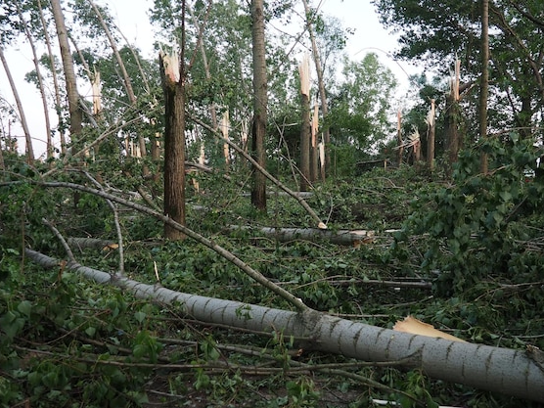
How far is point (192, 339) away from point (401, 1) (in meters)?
18.3

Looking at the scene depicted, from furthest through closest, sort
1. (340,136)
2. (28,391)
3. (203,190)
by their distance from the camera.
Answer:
(340,136) > (203,190) > (28,391)

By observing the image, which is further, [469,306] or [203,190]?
[203,190]

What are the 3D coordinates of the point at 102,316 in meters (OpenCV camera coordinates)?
(-0.98, 0.65, 2.89)

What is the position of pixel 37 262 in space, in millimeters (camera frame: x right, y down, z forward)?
(-2560, 642, 5465)

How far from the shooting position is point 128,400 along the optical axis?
7.82 ft

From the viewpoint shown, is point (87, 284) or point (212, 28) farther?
point (212, 28)

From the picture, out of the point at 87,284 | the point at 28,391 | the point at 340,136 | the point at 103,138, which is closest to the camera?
the point at 28,391

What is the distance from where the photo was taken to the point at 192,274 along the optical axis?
15.2 feet

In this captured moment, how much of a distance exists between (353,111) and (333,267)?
22.9 m

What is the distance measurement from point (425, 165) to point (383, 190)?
7845 mm

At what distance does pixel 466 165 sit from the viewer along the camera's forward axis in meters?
3.17

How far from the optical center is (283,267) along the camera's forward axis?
15.2 ft

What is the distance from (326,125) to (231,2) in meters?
16.8

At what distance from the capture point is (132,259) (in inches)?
215

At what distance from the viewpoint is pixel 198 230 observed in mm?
6682

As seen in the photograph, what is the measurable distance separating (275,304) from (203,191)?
18.1 feet

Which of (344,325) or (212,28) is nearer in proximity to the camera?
(344,325)

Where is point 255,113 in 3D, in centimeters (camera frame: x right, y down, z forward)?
(-28, -156, 859)

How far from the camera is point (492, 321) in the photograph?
9.99ft

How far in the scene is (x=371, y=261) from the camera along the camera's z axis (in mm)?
4639

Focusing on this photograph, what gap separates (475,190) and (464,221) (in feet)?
0.69

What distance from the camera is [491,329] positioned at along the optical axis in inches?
119
